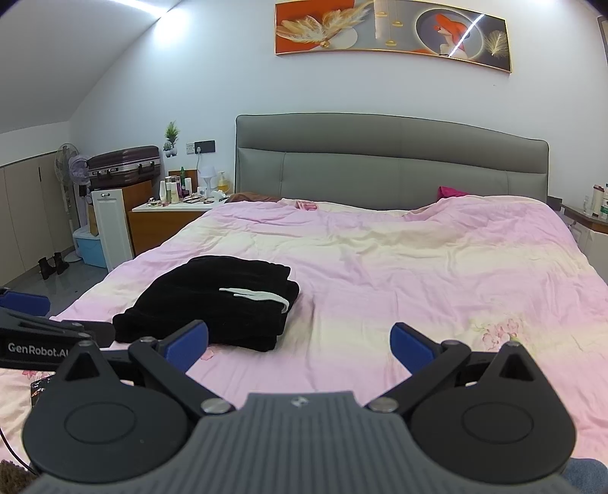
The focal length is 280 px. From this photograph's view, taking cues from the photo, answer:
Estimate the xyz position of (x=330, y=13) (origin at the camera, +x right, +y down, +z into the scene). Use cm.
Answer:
(18.1, -146.0, 123.5)

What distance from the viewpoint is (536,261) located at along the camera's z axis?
69.7 cm

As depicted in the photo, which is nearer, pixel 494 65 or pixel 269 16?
pixel 494 65

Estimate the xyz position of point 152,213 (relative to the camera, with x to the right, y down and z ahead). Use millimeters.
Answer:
(-919, -264, 1579)

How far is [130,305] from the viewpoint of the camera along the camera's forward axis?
1.892 feet

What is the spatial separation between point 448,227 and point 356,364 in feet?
2.23

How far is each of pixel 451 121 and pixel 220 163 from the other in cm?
151.4

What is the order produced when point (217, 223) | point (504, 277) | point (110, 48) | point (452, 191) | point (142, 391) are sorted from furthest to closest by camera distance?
point (110, 48) > point (452, 191) > point (217, 223) > point (504, 277) > point (142, 391)

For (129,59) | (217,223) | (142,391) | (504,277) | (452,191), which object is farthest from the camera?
(129,59)

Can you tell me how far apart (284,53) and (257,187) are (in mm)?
901

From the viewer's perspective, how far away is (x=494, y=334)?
1.300ft

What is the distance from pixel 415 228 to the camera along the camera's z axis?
0.88m

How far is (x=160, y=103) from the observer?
1763 millimetres

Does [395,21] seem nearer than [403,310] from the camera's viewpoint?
No

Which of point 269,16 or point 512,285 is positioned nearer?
point 512,285

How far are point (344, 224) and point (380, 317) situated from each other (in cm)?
54.9

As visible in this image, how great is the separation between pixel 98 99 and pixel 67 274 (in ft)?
5.51

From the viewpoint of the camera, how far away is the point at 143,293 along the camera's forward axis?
22.19 inches

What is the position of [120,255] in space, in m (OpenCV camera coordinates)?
(-1.346, -0.002, 1.805)

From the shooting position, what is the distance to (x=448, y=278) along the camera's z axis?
696mm

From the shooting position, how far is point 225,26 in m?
1.44

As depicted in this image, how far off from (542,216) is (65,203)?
3702 millimetres

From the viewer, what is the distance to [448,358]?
0.251ft
